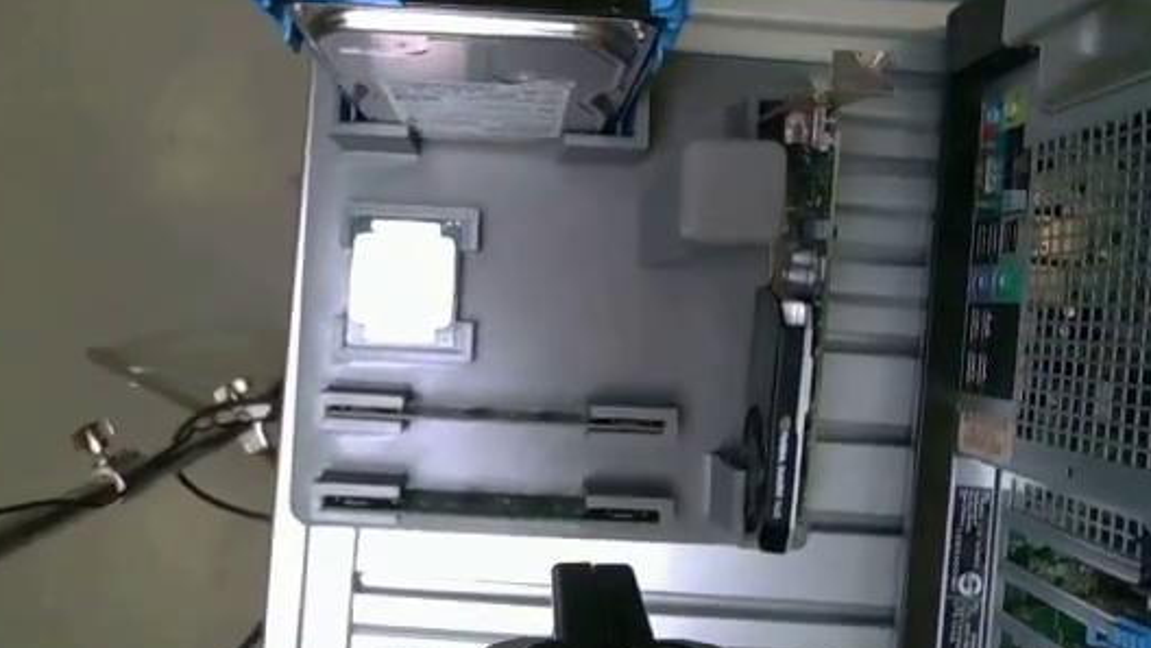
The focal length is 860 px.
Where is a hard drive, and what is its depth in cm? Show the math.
Position in the image: (447, 40)
Opposite edges: (280, 22), (663, 54)
Apparent size = sqrt((663 - 280)^2 + (54 - 22)^2) = 384 px
Real size ≈ 10.9 cm
Distance = focal length * real size / apparent size = 860 * 10.9 / 384 = 24.4 cm
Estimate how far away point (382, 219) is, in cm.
35.7
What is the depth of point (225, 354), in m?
1.208
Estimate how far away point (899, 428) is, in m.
0.374
